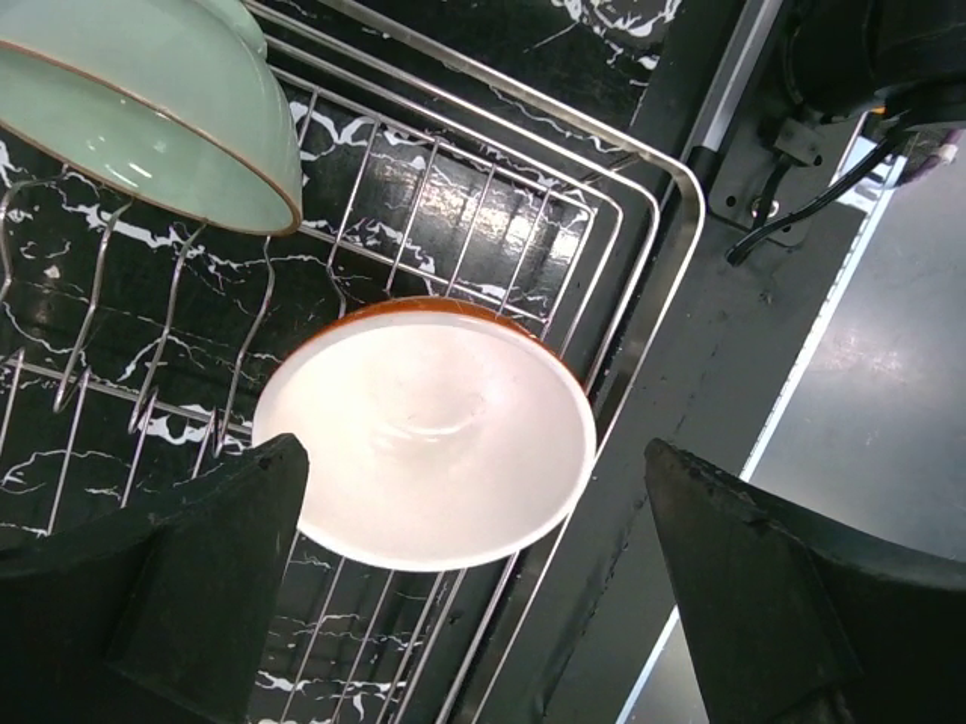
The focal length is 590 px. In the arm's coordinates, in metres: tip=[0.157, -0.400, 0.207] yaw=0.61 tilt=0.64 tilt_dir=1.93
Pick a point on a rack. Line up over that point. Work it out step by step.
Rack: pixel (535, 217)
Spot straight below the gripper: (419, 318)
Gap right in the picture ≈ 0.065 m
Gap up in the picture ≈ 0.056 m
Picture right, in the arm's axes = (cos(yaw), sin(yaw)) = (cos(0.61), sin(0.61)) = (0.820, 0.573)
Picture up, in the arm's axes = (-sin(yaw), cos(yaw)) = (-0.573, 0.820)
Move = gap right × picture right + gap up × picture up = 0.065 × (0.820, 0.573) + 0.056 × (-0.573, 0.820) = (0.021, 0.083) m
Goal = tip + move = (0.157, -0.400) + (0.021, 0.083) = (0.178, -0.317) m
Distance to move = √(0.021² + 0.083²) = 0.086 m
Already lined up (within 0.02 m)? 0.086 ≥ 0.02, so no
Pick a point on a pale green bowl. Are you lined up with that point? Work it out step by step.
Pale green bowl: pixel (156, 97)
Spot straight below the gripper: (419, 318)
Gap right in the picture ≈ -0.084 m
Gap up in the picture ≈ 0.086 m
Picture right, in the arm's axes = (cos(yaw), sin(yaw)) = (cos(0.61), sin(0.61)) = (0.820, 0.573)
Picture up, in the arm's axes = (-sin(yaw), cos(yaw)) = (-0.573, 0.820)
Move = gap right × picture right + gap up × picture up = -0.084 × (0.820, 0.573) + 0.086 × (-0.573, 0.820) = (-0.118, 0.022) m
Goal = tip + move = (0.157, -0.400) + (-0.118, 0.022) = (0.039, -0.378) m
Distance to move = √((-0.118)² + 0.022²) = 0.120 m
Lined up (within 0.02 m)? 0.120 ≥ 0.02, so no
